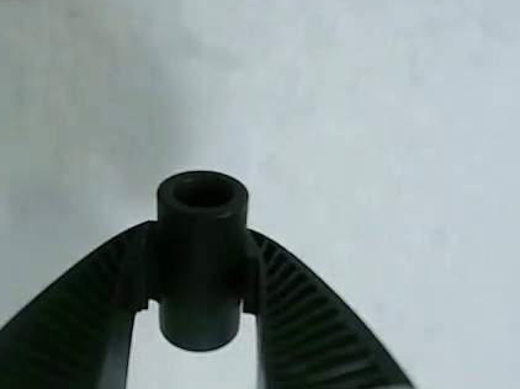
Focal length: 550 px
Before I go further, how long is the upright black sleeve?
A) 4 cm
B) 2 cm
A) 4 cm
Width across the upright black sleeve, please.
2 cm
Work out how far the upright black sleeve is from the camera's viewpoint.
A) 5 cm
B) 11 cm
B) 11 cm
